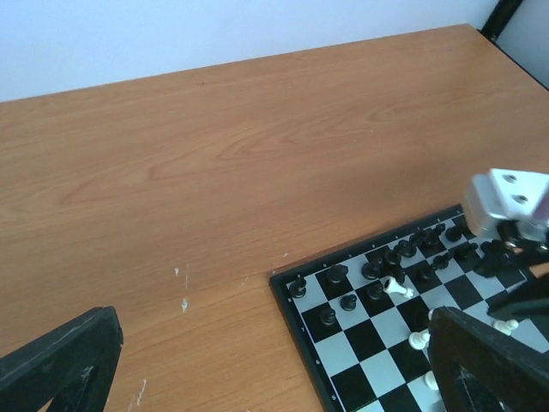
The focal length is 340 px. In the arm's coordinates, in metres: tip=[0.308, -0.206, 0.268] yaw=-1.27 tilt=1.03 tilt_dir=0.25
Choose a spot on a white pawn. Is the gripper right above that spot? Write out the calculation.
White pawn: pixel (391, 287)
Going straight down, the gripper lands at: (251, 400)
Error right in the picture ~ 0.139 m
Error up in the picture ~ 0.099 m
Picture right, in the arm's axes = (cos(yaw), sin(yaw)) = (cos(-1.27), sin(-1.27)) = (0.296, -0.955)
Picture up, in the arm's axes = (-sin(yaw), cos(yaw)) = (0.955, 0.296)
Move = error right * picture right + error up * picture up = 0.139 * (0.296, -0.955) + 0.099 * (0.955, 0.296) = (0.136, -0.103) m
Target = tip + move = (0.308, -0.206) + (0.136, -0.103) = (0.444, -0.309) m
Length of the move = sqrt(0.136**2 + (-0.103)**2) = 0.171 m
Lined up (within 0.02 m)? 0.171 >= 0.02, so no
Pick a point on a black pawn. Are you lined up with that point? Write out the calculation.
Black pawn: pixel (347, 302)
Going straight down, the gripper lands at: (251, 400)
Error right in the picture ~ 0.093 m
Error up in the picture ~ 0.085 m
Picture right, in the arm's axes = (cos(yaw), sin(yaw)) = (cos(-1.27), sin(-1.27)) = (0.296, -0.955)
Picture up, in the arm's axes = (-sin(yaw), cos(yaw)) = (0.955, 0.296)
Move = error right * picture right + error up * picture up = 0.093 * (0.296, -0.955) + 0.085 * (0.955, 0.296) = (0.109, -0.064) m
Target = tip + move = (0.308, -0.206) + (0.109, -0.064) = (0.417, -0.270) m
Length of the move = sqrt(0.109**2 + (-0.064)**2) = 0.126 m
Lined up (within 0.02 m)? 0.126 >= 0.02, so no
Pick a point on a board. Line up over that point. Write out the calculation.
Board: pixel (364, 368)
Going straight down, the gripper lands at: (251, 400)
Error right in the picture ~ 0.105 m
Error up in the picture ~ 0.026 m
Picture right, in the arm's axes = (cos(yaw), sin(yaw)) = (cos(-1.27), sin(-1.27)) = (0.296, -0.955)
Picture up, in the arm's axes = (-sin(yaw), cos(yaw)) = (0.955, 0.296)
Move = error right * picture right + error up * picture up = 0.105 * (0.296, -0.955) + 0.026 * (0.955, 0.296) = (0.056, -0.093) m
Target = tip + move = (0.308, -0.206) + (0.056, -0.093) = (0.364, -0.299) m
Length of the move = sqrt(0.056**2 + (-0.093)**2) = 0.109 m
Already lined up (within 0.02 m)? 0.109 >= 0.02, so no
